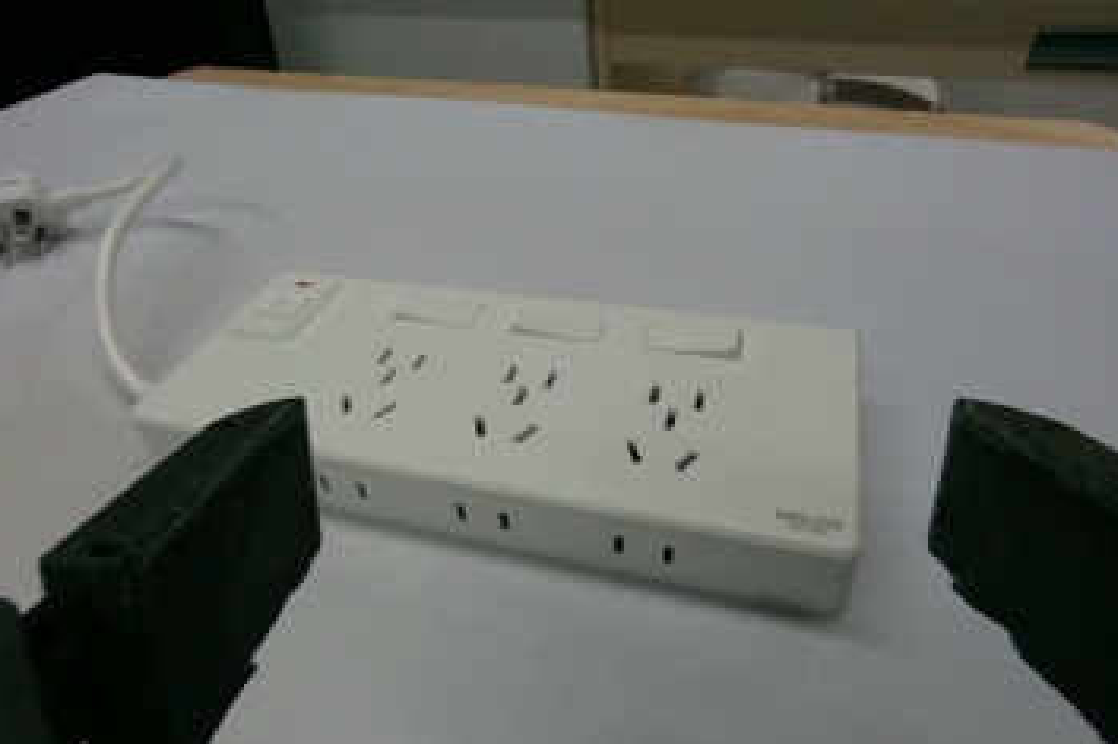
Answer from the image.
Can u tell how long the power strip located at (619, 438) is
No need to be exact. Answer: 0.21 meters
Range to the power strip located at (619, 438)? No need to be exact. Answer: 0.18 meters
